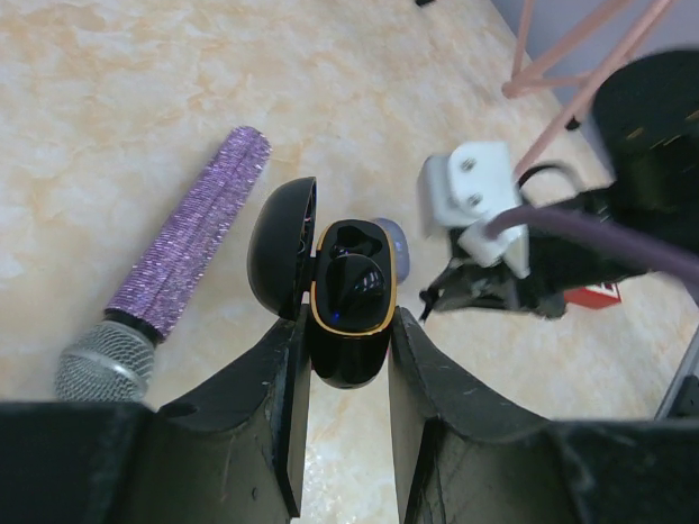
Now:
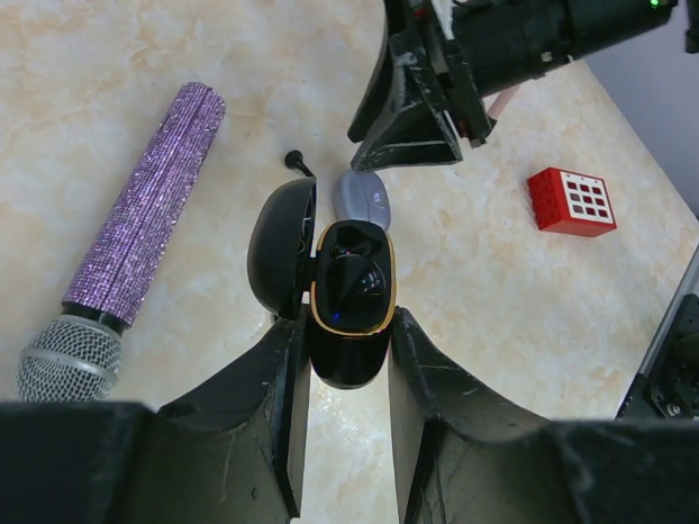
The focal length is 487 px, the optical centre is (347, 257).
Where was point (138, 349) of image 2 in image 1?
[166, 365]
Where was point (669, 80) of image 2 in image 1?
hidden
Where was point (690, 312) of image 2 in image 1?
[692, 393]
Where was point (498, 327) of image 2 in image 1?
[506, 386]
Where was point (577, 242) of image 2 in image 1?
[582, 312]
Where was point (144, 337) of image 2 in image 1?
[172, 355]
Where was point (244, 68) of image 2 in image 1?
[286, 119]
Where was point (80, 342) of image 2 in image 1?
[120, 347]
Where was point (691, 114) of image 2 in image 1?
hidden
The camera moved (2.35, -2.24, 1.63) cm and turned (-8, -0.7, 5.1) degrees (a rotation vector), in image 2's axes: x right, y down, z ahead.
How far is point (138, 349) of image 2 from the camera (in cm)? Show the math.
Same point in image 1: (166, 365)
Lens distortion: small
Corrected for the turn = (166, 365) rotated by (8, 0.7, -5.1) degrees = (184, 310)
Disparity in x = 184 − 138 = 46 px
Pixels from centre = 184 − 347 = -163 px
Depth = (focal length × move right − pixels from centre × move ahead) / disparity = (487 × 2.35 − (-163) × 1.63) / 46 = (1144.45 − (-265.69)) / 46 = 1410.14 / 46 = 30.7 cm
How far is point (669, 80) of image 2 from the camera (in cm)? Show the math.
Same point in image 1: hidden, so can't triangulate
Depth ≈ 70.8 cm
